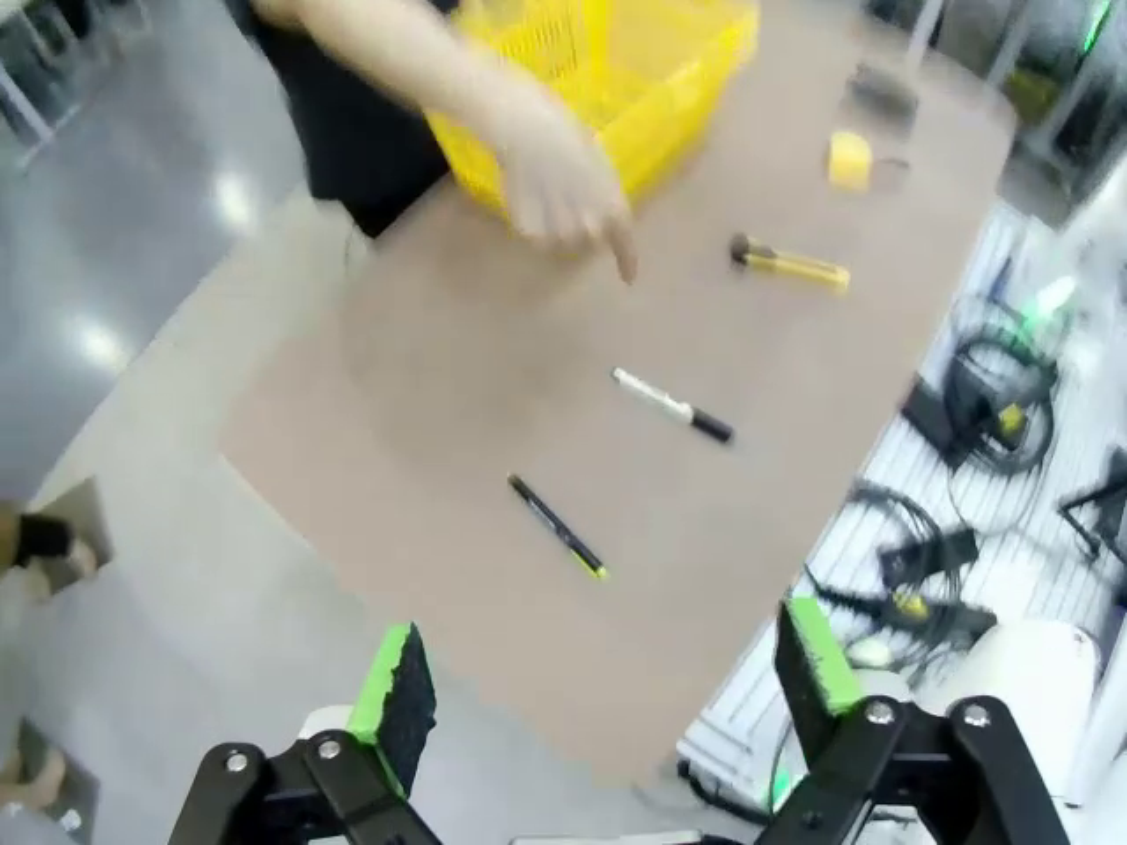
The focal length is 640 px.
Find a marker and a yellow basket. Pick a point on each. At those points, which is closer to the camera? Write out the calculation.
Marker: at (682, 412), depth ≈ 63.5 cm
Yellow basket: at (643, 69), depth ≈ 75.9 cm
Compare the depths: 63.5 < 75.9
Answer: marker
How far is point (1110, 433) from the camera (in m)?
0.754
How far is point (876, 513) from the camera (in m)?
0.736
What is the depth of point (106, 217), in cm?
194.1
